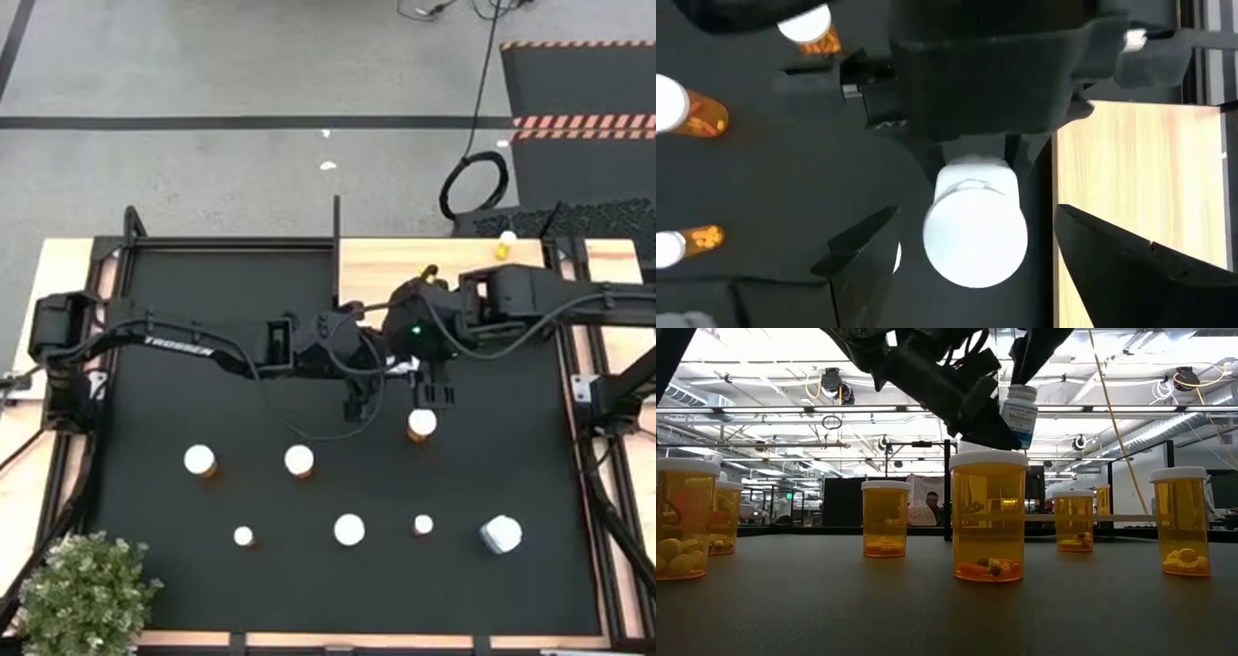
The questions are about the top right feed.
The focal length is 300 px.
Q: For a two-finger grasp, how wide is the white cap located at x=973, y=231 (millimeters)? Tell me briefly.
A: Maybe 38 millimetres.
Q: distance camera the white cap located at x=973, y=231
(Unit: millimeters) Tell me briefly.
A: Roughly 108 millimetres.
